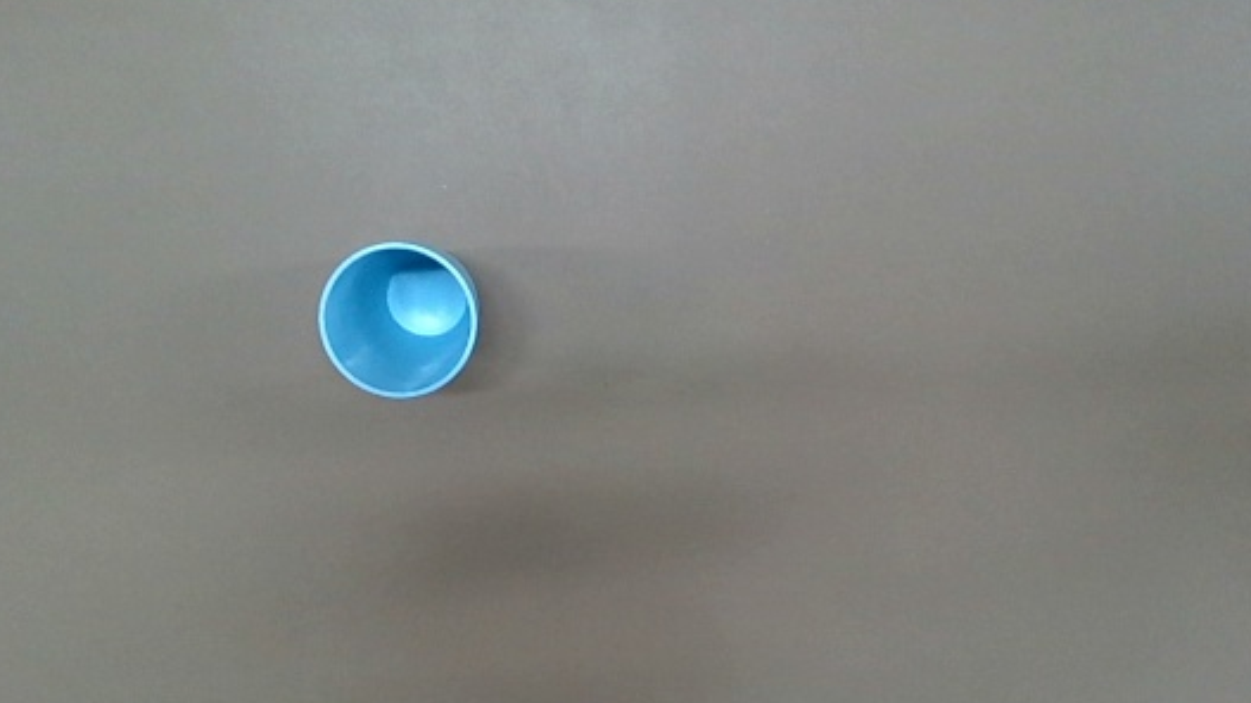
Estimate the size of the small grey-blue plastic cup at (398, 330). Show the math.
True span ~ 8.8 cm
Endpoints: (398, 243), (398, 397)
Span in the image = 397 - 243 = 154 px
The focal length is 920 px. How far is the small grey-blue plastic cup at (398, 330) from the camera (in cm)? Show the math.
Depth = focal length * true span / span in the image = 920 * 8.8 / 154 = 52.6 cm
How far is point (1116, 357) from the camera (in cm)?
60.7
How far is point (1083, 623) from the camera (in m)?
0.66
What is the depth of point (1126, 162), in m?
0.57
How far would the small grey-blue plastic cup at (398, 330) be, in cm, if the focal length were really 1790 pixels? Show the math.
Depth = focal length * true span / span in the image = 1790 * 8.8 / 154 = 102.3 cm
